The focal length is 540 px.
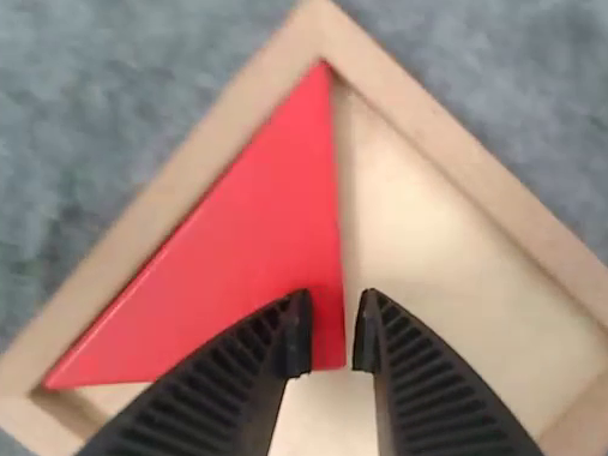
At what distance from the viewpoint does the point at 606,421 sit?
13.5 centimetres

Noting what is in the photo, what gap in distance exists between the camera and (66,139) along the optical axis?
133 millimetres

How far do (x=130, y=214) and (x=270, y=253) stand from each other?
0.034 metres

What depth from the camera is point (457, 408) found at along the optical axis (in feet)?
0.295

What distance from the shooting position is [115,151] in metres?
0.133

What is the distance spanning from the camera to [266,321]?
11.4 cm

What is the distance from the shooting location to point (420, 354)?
10.2cm

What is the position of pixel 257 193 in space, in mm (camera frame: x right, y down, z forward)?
(-11, -8, 129)

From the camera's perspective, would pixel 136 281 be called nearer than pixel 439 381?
No

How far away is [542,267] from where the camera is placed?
13.3 cm

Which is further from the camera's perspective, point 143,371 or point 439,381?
point 143,371

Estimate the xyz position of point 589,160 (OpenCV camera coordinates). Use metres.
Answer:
(0.070, -0.017, 0.131)

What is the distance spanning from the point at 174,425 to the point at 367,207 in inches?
2.74

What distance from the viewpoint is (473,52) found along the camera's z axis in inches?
4.98

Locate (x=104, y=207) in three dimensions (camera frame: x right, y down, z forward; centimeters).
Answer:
(-4.8, -0.5, 13.4)

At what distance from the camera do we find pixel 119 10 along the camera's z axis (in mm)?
125

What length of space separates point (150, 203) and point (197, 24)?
0.043 metres

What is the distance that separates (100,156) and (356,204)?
63mm

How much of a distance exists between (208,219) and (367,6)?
0.062m

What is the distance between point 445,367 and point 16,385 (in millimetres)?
103

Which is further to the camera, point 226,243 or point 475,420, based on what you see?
point 226,243
